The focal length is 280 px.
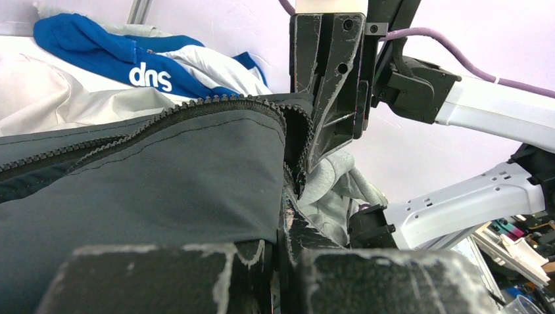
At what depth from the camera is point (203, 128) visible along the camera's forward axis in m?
0.107

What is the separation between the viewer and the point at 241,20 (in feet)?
2.348

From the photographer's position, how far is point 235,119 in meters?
0.111

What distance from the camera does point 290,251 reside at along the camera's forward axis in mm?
71

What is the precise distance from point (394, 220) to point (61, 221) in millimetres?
421

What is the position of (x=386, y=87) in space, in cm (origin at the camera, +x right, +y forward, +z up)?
(11.4, 29.4, 7.3)

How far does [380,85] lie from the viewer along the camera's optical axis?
297mm

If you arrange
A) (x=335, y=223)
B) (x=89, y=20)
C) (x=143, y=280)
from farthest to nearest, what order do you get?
(x=89, y=20) → (x=335, y=223) → (x=143, y=280)

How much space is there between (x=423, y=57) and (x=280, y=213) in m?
0.649

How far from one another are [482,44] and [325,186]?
1.464 ft

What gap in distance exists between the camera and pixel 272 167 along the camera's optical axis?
0.108 meters

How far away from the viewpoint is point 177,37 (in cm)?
66.6

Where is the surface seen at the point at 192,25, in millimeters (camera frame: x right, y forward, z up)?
(-227, 756, 351)

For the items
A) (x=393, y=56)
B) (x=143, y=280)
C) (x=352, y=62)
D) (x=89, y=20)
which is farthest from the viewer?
(x=89, y=20)

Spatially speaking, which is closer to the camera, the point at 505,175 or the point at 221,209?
the point at 221,209

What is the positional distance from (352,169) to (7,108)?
21.53 inches

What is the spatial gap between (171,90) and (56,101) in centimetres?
30.3

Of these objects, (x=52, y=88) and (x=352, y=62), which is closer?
(x=352, y=62)

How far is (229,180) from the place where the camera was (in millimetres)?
95

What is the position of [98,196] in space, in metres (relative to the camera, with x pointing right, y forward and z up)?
(-0.058, 0.093, -0.013)

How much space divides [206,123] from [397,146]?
0.680 m

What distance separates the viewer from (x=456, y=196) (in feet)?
1.295

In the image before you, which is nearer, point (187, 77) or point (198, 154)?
point (198, 154)
